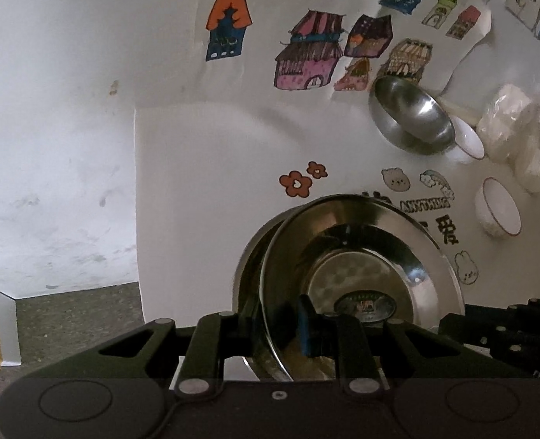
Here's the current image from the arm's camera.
Which one's nearer, the surface at (x=523, y=290) or the surface at (x=77, y=210)? Answer in a sentence.
The surface at (x=523, y=290) and the surface at (x=77, y=210) differ in depth, and the closer of them is the surface at (x=523, y=290).
Who is nearer to the camera, the surface at (x=92, y=197) or the surface at (x=401, y=112)? Answer in a sentence.
Of the two, the surface at (x=92, y=197) and the surface at (x=401, y=112), the one nearest the camera is the surface at (x=401, y=112).
Any idea how far the surface at (x=65, y=125) is from the surface at (x=523, y=290) (mm)? Answer in a sentence.
The straight-line distance between the surface at (x=65, y=125) and the surface at (x=523, y=290) is 630 mm.
Please compute the straight-line distance between the surface at (x=401, y=112) and the surface at (x=311, y=31). Report lengths in mm. Answer in a sentence.
Going straight from the surface at (x=401, y=112) to the surface at (x=311, y=31) covers 156 mm.
Work out how far the surface at (x=311, y=31) is from the camera's viewpoint. Report lengths in mm. Answer in a sentence.
The photo places the surface at (x=311, y=31) at a depth of 261 mm.
distance camera the surface at (x=198, y=175)
Report lengths in mm. Answer in a sentence.
The camera's distance to the surface at (x=198, y=175) comes out to 260 mm.
